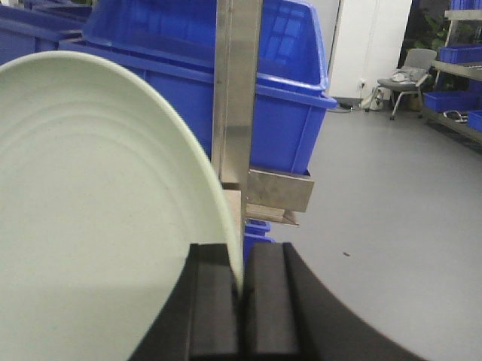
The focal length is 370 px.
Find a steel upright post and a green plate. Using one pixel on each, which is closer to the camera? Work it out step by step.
Steel upright post: pixel (237, 90), depth ≈ 57.1 cm
Green plate: pixel (99, 204), depth ≈ 16.4 cm
Comparison: 16.4 < 57.1
Closer: green plate
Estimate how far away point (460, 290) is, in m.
1.464
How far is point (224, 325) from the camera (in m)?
0.082
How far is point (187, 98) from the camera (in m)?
0.647
